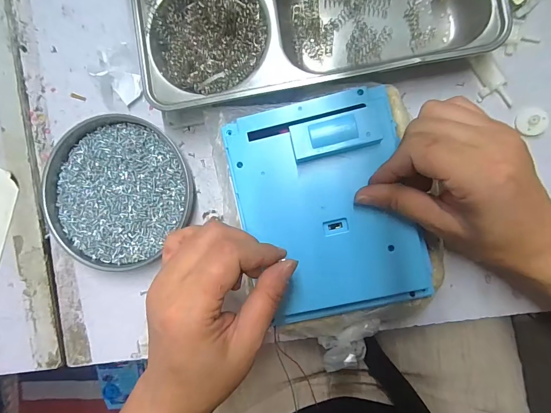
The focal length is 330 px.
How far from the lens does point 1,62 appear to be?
0.33 meters

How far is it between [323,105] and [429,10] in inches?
5.55

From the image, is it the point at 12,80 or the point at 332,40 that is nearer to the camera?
the point at 332,40

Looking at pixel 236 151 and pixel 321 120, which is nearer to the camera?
pixel 321 120

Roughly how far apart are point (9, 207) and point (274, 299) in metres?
0.30

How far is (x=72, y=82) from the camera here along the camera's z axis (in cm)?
32.3

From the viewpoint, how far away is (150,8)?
0.27 m

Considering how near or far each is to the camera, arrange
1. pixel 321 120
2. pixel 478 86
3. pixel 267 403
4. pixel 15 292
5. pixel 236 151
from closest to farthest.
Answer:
pixel 321 120 → pixel 236 151 → pixel 478 86 → pixel 15 292 → pixel 267 403

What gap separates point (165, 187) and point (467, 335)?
0.34 meters

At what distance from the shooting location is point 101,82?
319 millimetres

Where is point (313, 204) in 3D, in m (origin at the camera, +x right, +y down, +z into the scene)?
(0.027, -0.001, 0.240)

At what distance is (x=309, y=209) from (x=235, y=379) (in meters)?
0.12

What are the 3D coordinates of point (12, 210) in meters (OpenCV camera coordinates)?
(-0.259, 0.004, 0.324)

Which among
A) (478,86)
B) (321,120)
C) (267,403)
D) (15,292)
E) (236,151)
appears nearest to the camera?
(321,120)

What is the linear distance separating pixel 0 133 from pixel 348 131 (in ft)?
1.11

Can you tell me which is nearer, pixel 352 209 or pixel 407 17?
pixel 352 209

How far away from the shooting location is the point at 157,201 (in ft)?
1.01

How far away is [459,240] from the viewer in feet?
0.66

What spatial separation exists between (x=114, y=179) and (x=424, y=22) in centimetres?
31.0

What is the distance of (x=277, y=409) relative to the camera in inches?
13.82

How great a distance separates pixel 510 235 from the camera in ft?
0.61

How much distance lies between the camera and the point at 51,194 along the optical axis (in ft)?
1.01

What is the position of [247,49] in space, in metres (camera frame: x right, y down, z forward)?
(-0.023, -0.128, 0.269)
